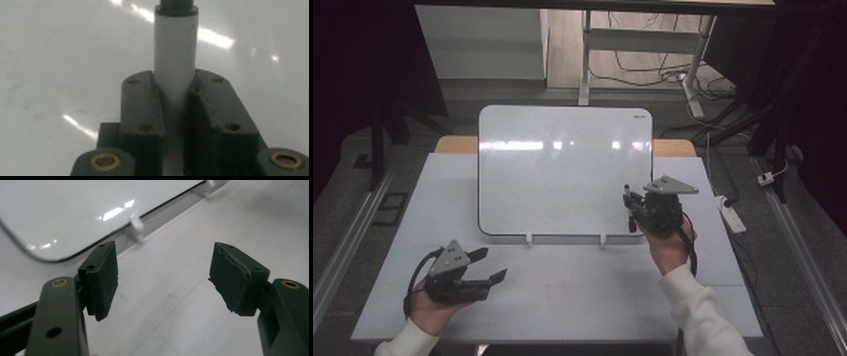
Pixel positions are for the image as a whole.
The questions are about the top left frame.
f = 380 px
<question>At what distance from the camera does the spot at [130, 126] appear?</question>
<answer>3.1 in.</answer>
<question>distance from camera to the marker located at [173, 99]?</question>
<answer>3.8 in.</answer>
<question>Find the distance between the whiteboard located at [33, 4] and the camera.</question>
<answer>8.2 in.</answer>
